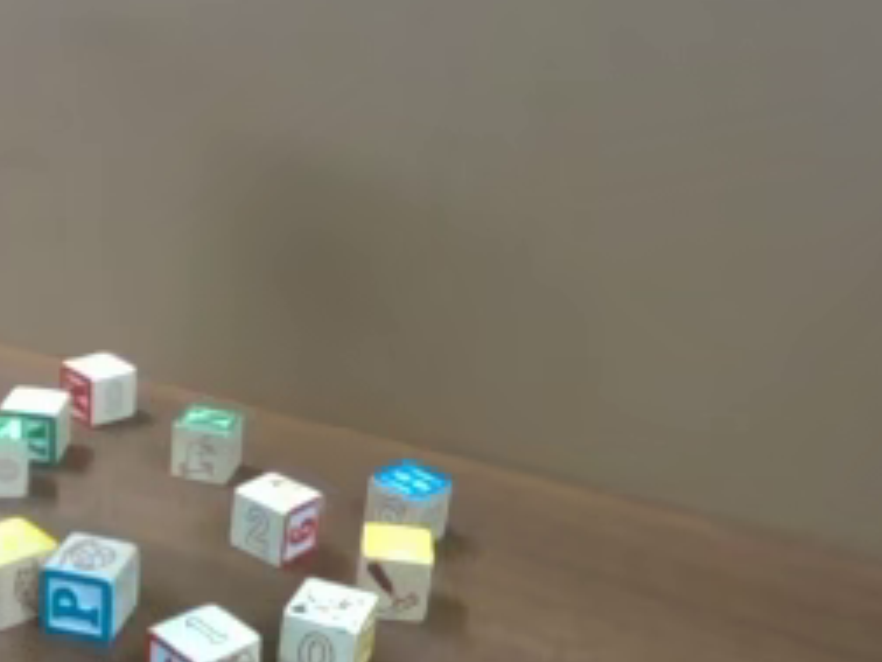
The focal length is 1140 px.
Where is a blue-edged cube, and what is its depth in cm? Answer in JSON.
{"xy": [89, 576], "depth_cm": 43.4}
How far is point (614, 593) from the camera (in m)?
0.525
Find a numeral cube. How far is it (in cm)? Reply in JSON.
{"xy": [201, 642], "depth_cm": 40.1}
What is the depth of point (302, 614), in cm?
42.6
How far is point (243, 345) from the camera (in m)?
0.679
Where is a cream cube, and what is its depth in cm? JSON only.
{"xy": [393, 544], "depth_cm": 47.9}
